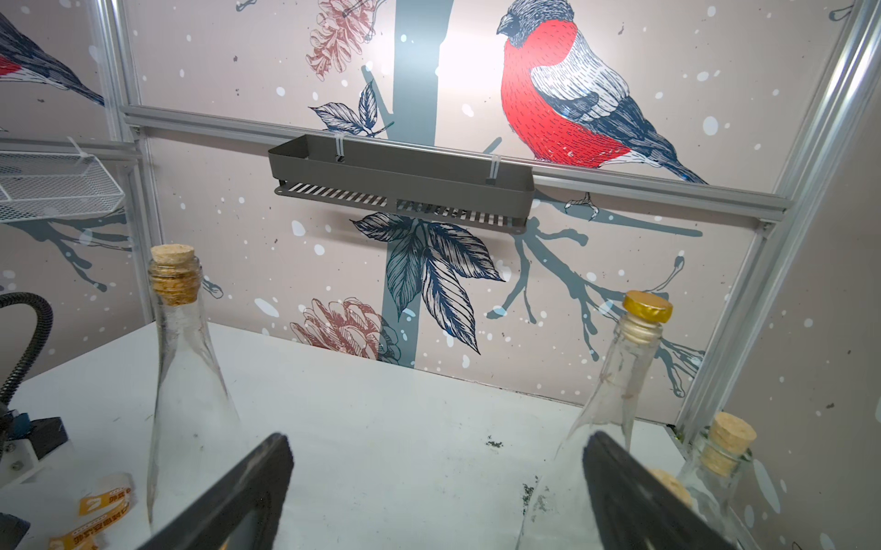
**Question:** What is the Euclidean distance from the gripper fingertips to the tall corked bottle @ (558, 520)? In centimetres, please. Spell it out.
**Answer:** twenty-five centimetres

**Question:** How far apart sideways are the gripper tips and the rough cork stopper @ (732, 434), and in what direction? In centimetres, please. Spell it out.
**Answer:** nineteen centimetres to the right

**Question:** If the end effector travels 16 centimetres straight along where it's pointed, does it stop short of the rough cork stopper @ (732, 434)? Write 1 for yes and 0 for no.
**Answer:** 0

